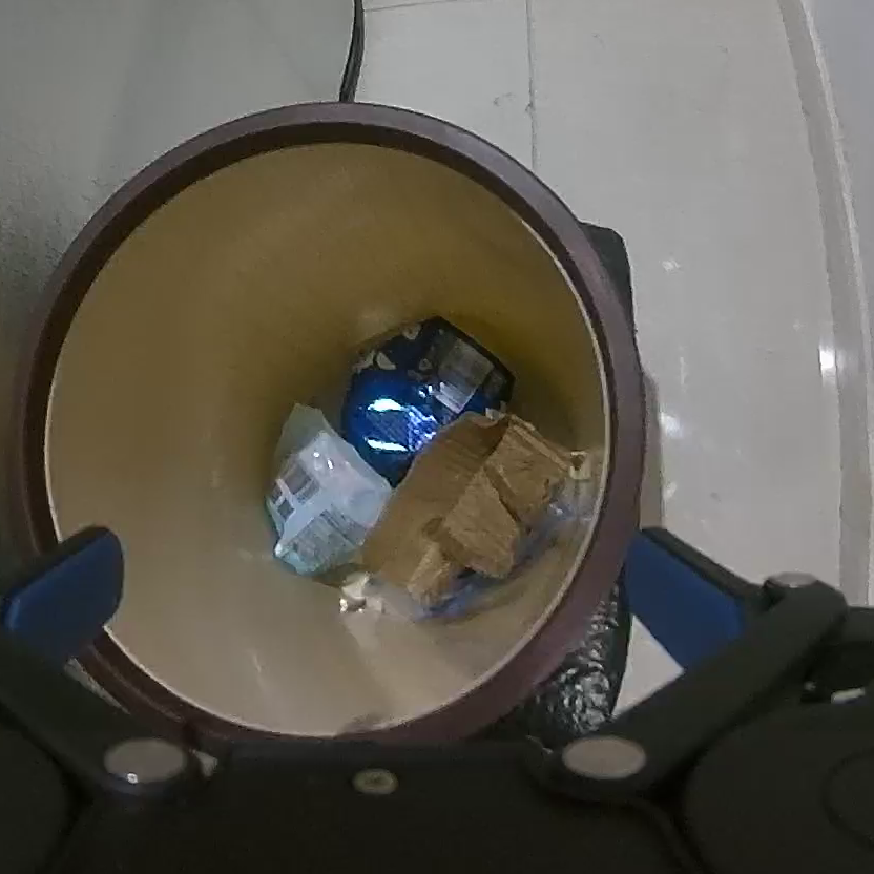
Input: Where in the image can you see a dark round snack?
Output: no dark round snack visible
